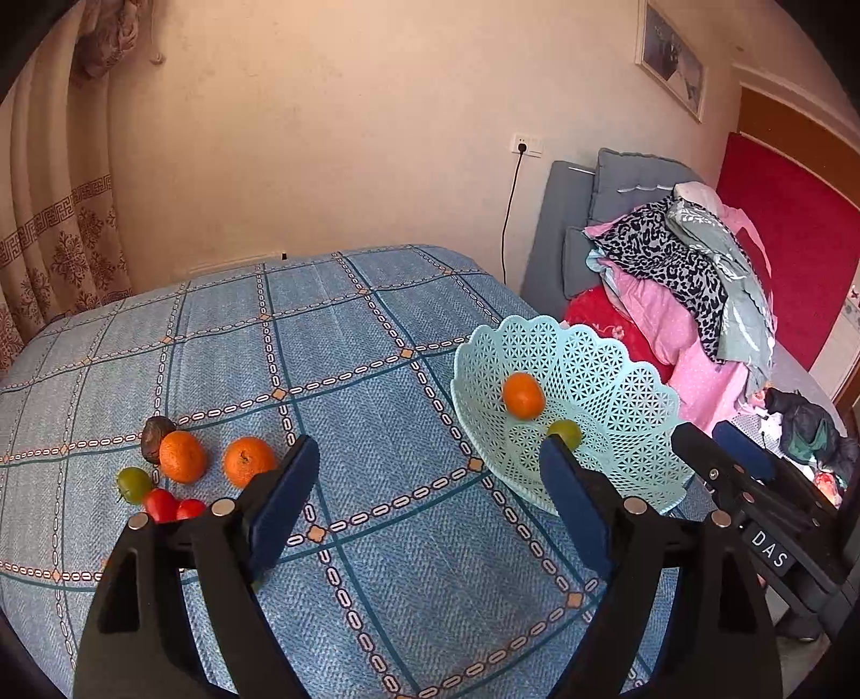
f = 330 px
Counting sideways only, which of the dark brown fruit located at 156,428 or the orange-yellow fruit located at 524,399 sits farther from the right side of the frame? The dark brown fruit
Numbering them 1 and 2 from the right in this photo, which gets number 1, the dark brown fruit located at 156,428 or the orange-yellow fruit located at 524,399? The orange-yellow fruit
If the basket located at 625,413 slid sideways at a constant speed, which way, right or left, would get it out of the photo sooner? Right
